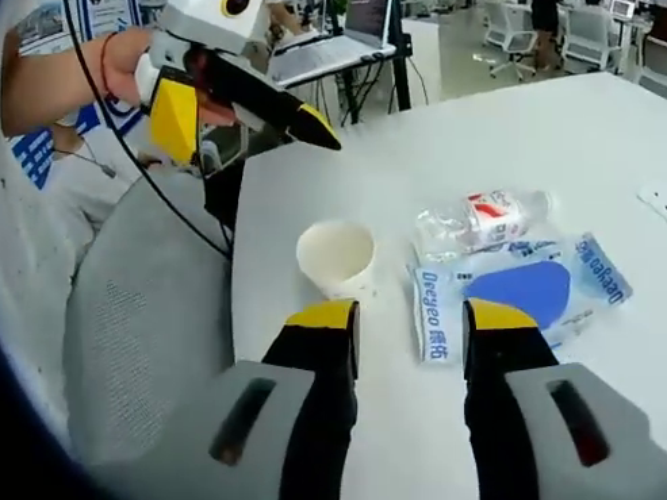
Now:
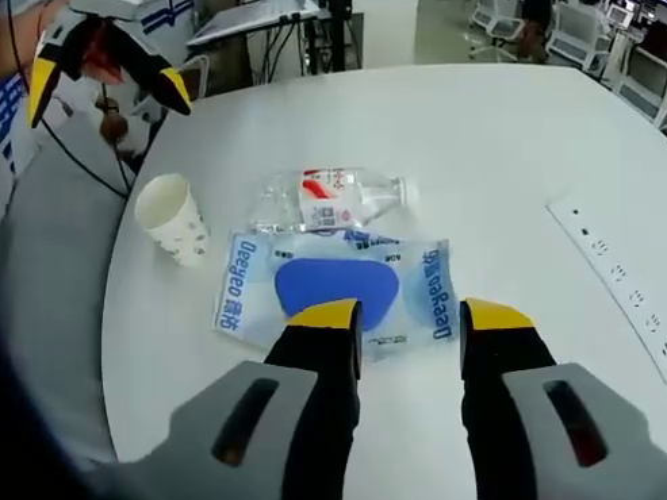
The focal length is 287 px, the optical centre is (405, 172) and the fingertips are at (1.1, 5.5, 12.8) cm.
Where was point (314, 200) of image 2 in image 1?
[491, 220]
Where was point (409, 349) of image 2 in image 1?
[596, 317]
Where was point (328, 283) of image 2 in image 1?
[515, 289]
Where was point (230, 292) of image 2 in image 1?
[430, 323]
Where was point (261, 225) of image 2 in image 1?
[431, 254]
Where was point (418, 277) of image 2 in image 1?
[579, 264]
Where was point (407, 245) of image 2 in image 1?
[561, 243]
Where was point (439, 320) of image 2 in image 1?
[609, 290]
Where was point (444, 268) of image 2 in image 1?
[598, 252]
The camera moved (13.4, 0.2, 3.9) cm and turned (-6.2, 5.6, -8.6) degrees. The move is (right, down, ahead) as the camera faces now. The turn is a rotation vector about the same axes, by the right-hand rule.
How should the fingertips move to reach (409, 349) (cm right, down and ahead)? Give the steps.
Same point in image 1: (596, 317)
Lens distortion: too large to triangulate
Depth by eye: about 18.7 cm
Right of the camera: about 0.3 cm
Down from the camera: about 13.4 cm
From the fingertips = (right, down, depth) - fingertips = (0.3, 13.4, 18.7) - (1.1, 5.5, 12.8) = (-0.8, 7.9, 5.9) cm
Between the fingers? no
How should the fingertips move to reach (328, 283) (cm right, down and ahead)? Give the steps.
Same point in image 1: (515, 289)
Lens distortion: too large to triangulate
Depth by eye: about 23.0 cm
Right of the camera: about -6.7 cm
Down from the camera: about 9.7 cm
From the fingertips = (right, down, depth) - fingertips = (-6.7, 9.7, 23.0) - (1.1, 5.5, 12.8) = (-7.8, 4.2, 10.2) cm
Between the fingers? no
